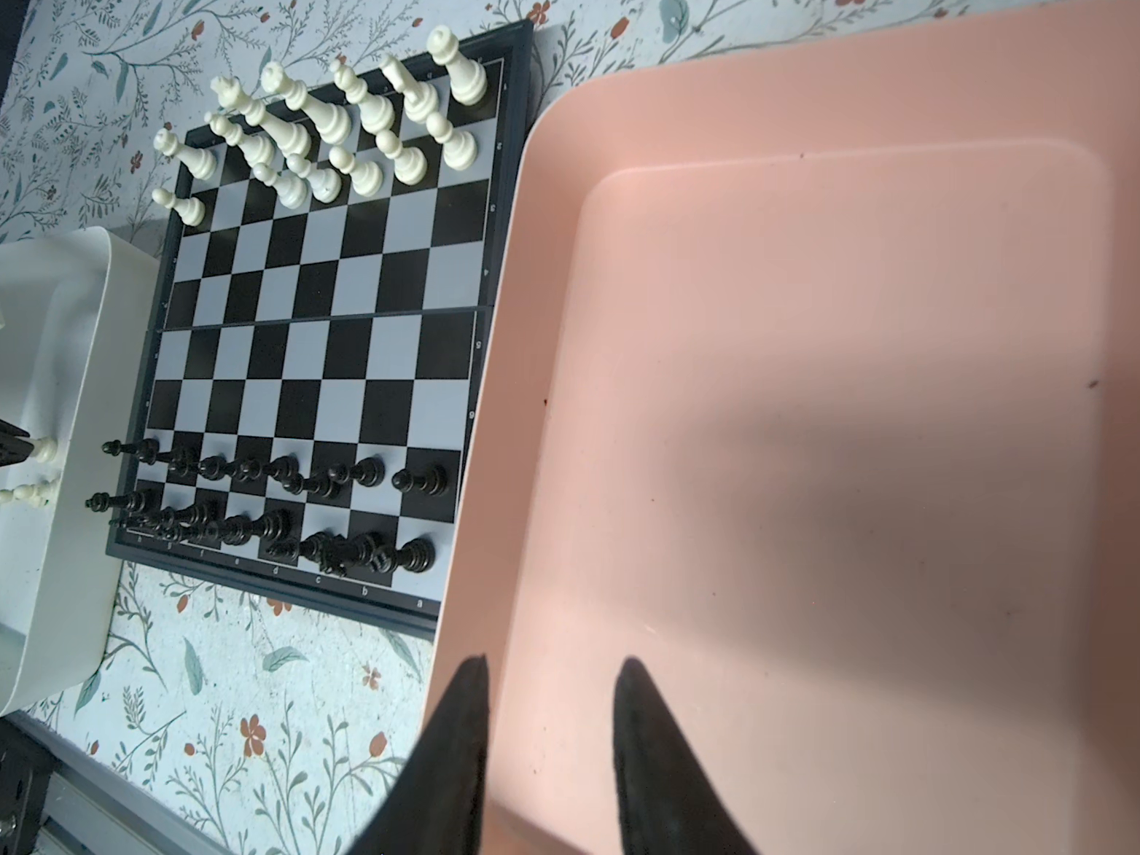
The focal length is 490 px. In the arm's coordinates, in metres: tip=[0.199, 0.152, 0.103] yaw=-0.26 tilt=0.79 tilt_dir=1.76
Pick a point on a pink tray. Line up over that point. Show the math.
Pink tray: pixel (862, 434)
Where the gripper would land: (651, 611)
Offset right in the picture ≈ 0.072 m
Offset up in the picture ≈ 0.053 m
Picture right, in the arm's axes = (cos(yaw), sin(yaw)) = (cos(-0.26), sin(-0.26)) = (0.966, -0.257)
Picture up, in the arm's axes = (-sin(yaw), cos(yaw)) = (0.257, 0.966)
Move = offset right × picture right + offset up × picture up = 0.072 × (0.966, -0.257) + 0.053 × (0.257, 0.966) = (0.083, 0.033) m
Target = tip + move = (0.199, 0.152) + (0.083, 0.033) = (0.282, 0.185) m
Length of the move = √(0.083² + 0.033²) = 0.089 m
Lined up to begin with (within 0.02 m)? 0.089 ≥ 0.02, so no
